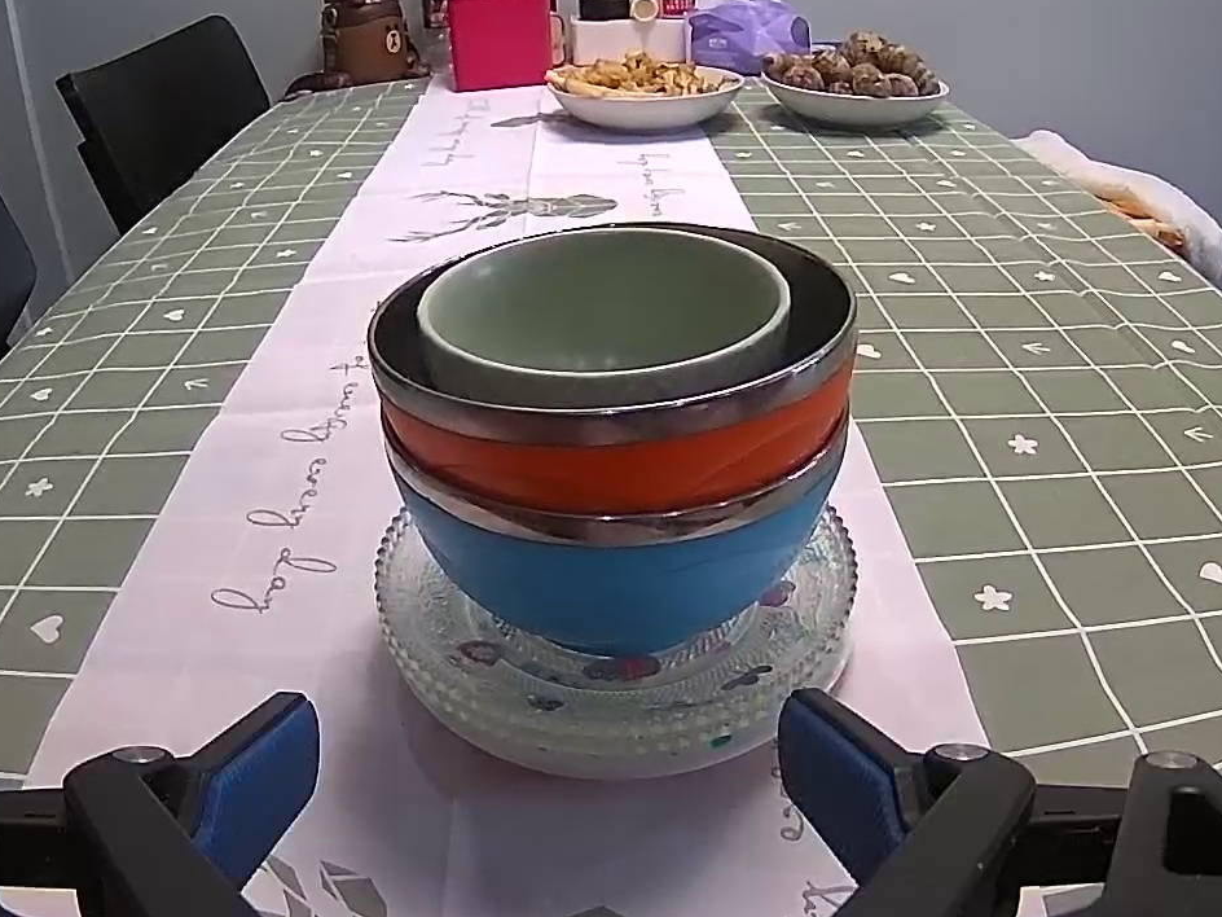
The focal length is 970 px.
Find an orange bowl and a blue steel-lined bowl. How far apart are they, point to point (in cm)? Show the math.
Orange bowl: pixel (697, 469), depth ≈ 21.1 cm
Blue steel-lined bowl: pixel (618, 586), depth ≈ 22.7 cm
Offset in the image plane ≈ 3.2 cm
Depth offset = 22.7 − 21.1 = 1.6 cm
Distance = √(offset in the image plane² + depth offset²) = √(3.2² + 1.6²) = 3.6 cm
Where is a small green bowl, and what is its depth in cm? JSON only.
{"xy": [589, 316], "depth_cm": 27.1}
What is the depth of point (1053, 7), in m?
1.199
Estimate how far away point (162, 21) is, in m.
1.223
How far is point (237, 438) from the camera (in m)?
0.431
